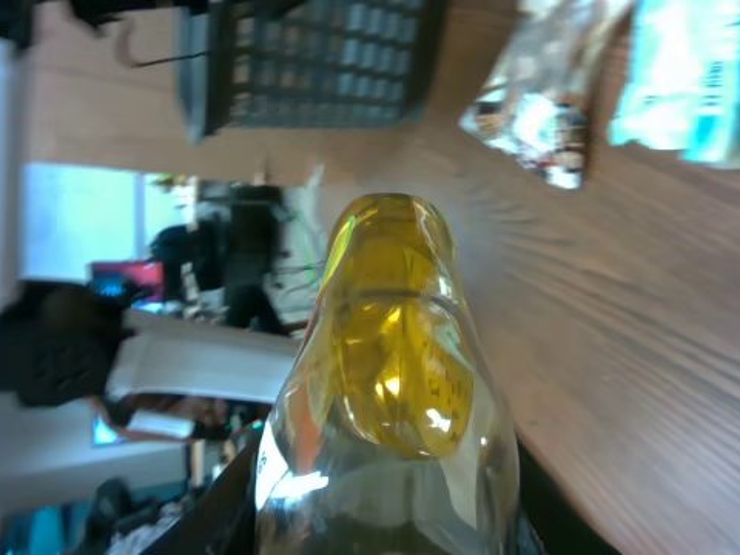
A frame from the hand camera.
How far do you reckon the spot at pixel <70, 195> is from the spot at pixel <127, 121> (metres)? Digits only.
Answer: 3.118
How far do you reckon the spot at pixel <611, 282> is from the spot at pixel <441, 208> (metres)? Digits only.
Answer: 0.260
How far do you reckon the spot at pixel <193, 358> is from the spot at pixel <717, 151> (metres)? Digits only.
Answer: 0.410
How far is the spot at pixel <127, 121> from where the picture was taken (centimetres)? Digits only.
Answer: 81.2
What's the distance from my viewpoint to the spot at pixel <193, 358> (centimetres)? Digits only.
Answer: 43.7
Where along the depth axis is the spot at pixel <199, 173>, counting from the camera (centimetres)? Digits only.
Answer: 89.8
